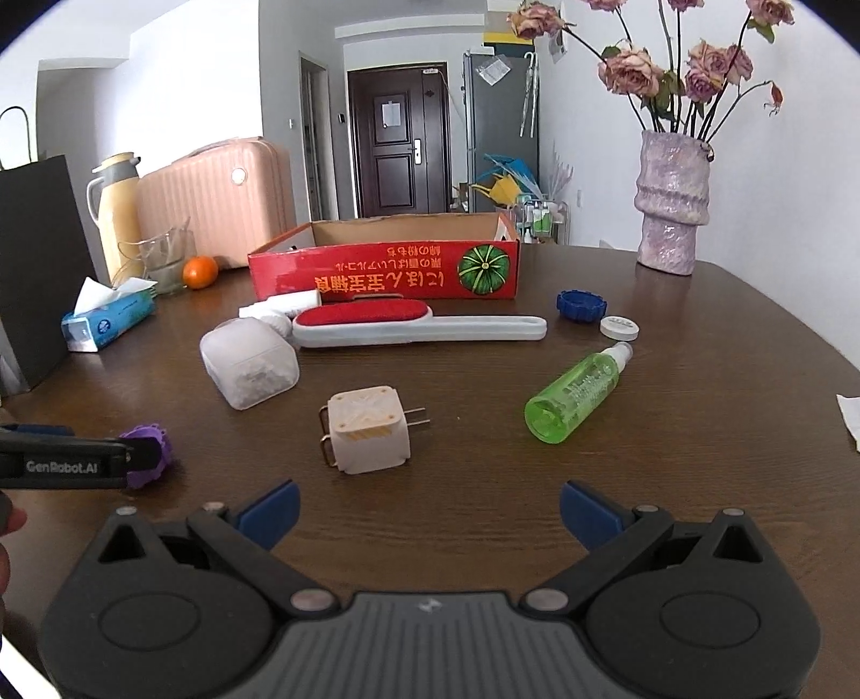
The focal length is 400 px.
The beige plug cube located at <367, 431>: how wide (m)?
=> 0.045
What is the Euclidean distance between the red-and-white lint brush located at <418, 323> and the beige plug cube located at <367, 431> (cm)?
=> 15.5
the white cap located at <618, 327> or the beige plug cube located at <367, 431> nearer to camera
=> beige plug cube
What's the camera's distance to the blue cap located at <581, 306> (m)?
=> 0.377
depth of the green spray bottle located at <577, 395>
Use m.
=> 0.238
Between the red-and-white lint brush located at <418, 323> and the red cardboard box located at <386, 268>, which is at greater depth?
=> red cardboard box
